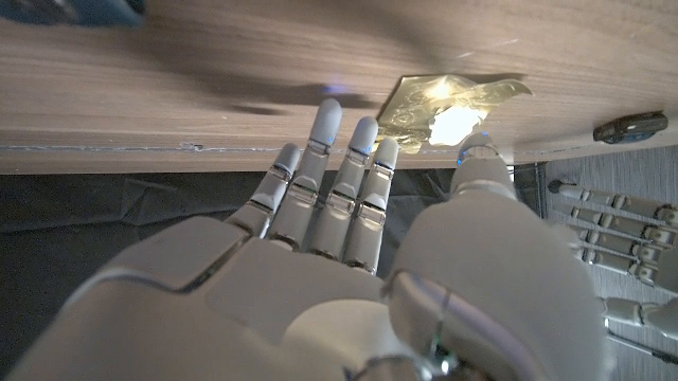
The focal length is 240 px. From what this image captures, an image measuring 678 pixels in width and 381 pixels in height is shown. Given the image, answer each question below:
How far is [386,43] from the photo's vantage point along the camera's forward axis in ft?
0.339

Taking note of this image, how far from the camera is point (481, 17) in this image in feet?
0.297

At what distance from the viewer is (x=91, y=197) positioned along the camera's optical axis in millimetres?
484

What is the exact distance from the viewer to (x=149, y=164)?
15.40 inches

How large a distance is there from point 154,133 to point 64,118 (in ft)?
0.177

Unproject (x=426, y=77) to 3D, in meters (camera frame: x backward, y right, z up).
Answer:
(-0.134, 0.047, 0.064)

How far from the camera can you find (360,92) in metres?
0.151

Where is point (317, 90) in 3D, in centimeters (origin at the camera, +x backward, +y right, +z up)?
(-14.5, -1.6, 6.2)

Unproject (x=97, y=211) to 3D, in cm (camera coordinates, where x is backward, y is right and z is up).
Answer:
(-48.6, -50.6, -2.3)

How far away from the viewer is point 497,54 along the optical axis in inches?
4.58

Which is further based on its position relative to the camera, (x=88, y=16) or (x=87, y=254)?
(x=87, y=254)

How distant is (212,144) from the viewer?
26.9cm

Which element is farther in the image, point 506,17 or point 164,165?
point 164,165

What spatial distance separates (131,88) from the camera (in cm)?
13.0

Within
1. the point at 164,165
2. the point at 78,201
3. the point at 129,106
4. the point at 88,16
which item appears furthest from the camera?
the point at 78,201

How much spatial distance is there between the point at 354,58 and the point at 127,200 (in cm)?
60.6

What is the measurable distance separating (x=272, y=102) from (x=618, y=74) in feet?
0.720

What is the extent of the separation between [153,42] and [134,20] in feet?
0.039

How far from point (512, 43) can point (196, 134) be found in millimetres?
249

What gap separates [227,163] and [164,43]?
0.355m

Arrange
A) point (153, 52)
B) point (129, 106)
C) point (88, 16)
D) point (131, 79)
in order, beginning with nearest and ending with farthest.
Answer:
point (88, 16) < point (153, 52) < point (131, 79) < point (129, 106)

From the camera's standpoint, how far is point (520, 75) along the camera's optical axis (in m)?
0.140

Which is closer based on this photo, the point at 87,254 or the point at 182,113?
the point at 182,113
